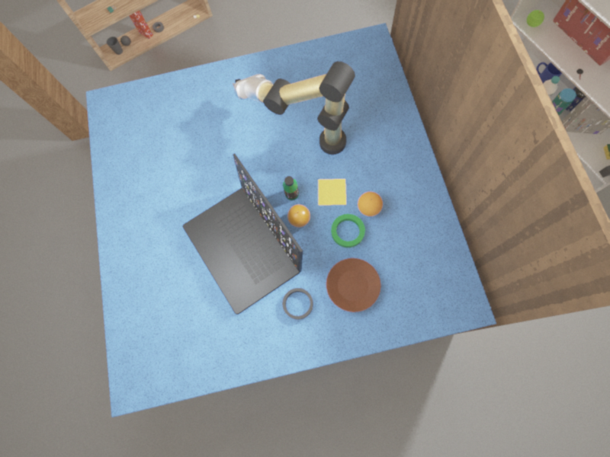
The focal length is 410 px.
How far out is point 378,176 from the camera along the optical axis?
140.5 centimetres

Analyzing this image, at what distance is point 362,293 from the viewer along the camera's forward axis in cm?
128.6

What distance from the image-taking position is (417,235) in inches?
52.58

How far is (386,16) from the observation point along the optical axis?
7.821ft

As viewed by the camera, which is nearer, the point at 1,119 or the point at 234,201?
the point at 234,201

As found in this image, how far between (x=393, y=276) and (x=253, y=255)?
1.476 feet

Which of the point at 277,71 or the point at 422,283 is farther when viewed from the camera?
the point at 277,71

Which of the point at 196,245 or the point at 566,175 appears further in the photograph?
the point at 196,245

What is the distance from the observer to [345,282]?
1.299 m

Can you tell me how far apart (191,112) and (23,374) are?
145.0 centimetres

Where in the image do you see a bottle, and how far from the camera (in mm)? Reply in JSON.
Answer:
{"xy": [290, 188], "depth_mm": 1311}

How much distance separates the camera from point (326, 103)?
3.937 feet

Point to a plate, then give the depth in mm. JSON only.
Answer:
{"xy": [353, 285], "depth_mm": 1295}

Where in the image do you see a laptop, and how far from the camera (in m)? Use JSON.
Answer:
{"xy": [245, 244], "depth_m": 1.345}

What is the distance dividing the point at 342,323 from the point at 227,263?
41.1 centimetres

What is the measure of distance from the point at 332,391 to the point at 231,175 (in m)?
1.037

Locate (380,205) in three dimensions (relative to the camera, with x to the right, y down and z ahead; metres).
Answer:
(0.238, -0.074, 1.309)

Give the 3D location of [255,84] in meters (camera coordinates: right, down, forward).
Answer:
(-0.153, -0.449, 1.280)

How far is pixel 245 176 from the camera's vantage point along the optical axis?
1205 millimetres

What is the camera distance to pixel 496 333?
183.2 cm
